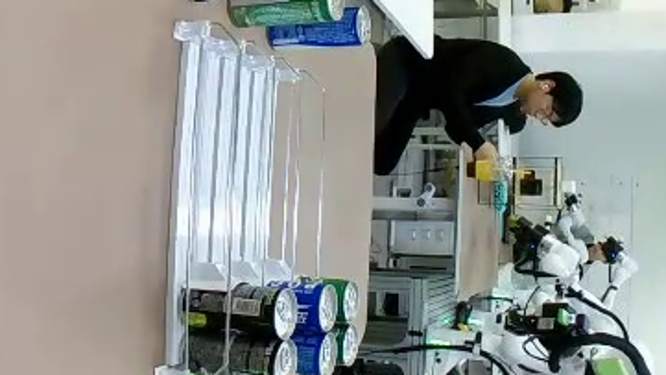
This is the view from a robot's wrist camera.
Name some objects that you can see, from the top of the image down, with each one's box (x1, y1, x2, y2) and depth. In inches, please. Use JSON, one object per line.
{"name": "blue soda can", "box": [268, 6, 371, 48], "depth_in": 32.7}
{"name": "green soda can", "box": [321, 277, 358, 325], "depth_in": 30.0}
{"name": "blue soda can", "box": [280, 281, 338, 334], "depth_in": 27.8}
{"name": "black soda can", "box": [186, 284, 297, 340], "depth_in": 25.5}

